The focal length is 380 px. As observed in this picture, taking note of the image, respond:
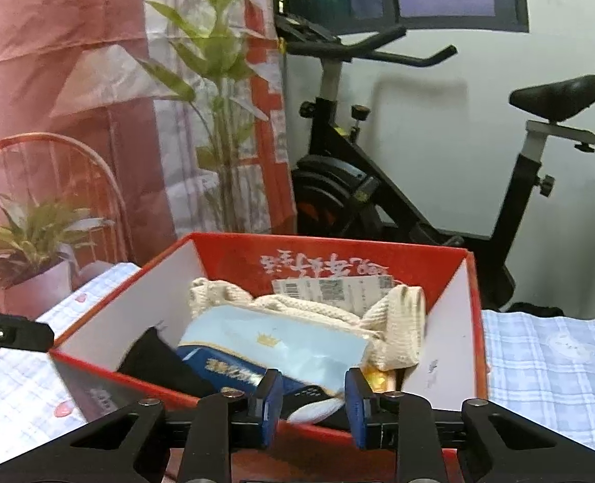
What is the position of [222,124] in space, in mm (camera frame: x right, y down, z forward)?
(-180, -282, 873)

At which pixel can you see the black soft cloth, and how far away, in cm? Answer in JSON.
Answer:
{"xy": [158, 355], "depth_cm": 26.7}

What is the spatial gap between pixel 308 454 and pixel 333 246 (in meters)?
0.23

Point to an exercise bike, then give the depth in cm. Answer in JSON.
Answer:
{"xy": [387, 191], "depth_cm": 104.2}

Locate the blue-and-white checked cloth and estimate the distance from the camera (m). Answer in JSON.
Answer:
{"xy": [587, 380], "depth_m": 0.304}

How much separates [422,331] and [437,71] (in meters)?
1.04

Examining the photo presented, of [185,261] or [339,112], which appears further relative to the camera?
[339,112]

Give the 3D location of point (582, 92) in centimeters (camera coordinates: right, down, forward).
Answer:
(56.3, -32.6, 56.8)

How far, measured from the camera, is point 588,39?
73.8 cm

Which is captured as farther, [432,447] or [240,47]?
[240,47]

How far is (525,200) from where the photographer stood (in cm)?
79.5

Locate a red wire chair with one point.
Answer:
(40, 137)

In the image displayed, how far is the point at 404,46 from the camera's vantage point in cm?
112.0

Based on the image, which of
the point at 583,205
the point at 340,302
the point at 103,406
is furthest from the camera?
the point at 583,205

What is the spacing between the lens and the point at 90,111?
0.61 m

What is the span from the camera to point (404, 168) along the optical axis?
4.138ft

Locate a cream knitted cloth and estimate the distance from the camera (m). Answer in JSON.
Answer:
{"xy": [398, 319], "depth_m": 0.337}

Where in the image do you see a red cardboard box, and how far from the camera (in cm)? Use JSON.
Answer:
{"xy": [477, 339], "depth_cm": 22.0}

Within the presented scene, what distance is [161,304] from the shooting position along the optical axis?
14.63 inches

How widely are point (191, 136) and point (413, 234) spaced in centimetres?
54.1

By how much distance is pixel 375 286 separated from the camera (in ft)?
1.22

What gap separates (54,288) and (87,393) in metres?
0.47

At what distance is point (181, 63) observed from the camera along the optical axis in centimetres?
74.9
